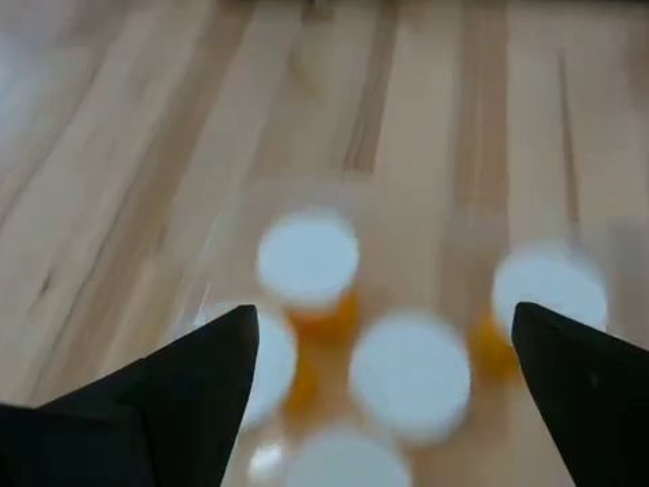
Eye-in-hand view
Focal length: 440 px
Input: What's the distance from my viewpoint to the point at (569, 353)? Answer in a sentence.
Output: The depth of the point at (569, 353) is 7.8 centimetres.
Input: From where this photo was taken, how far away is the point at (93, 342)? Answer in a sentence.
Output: The distance between the lens and the point at (93, 342) is 26.1 centimetres.
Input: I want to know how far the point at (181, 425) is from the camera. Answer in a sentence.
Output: Looking through the camera, the point at (181, 425) is about 7.1 centimetres away.
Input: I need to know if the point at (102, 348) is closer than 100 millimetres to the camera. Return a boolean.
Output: false
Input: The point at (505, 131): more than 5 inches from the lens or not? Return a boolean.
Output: true
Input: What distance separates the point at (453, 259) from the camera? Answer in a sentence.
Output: From where the picture was taken, the point at (453, 259) is about 26.3 centimetres away.
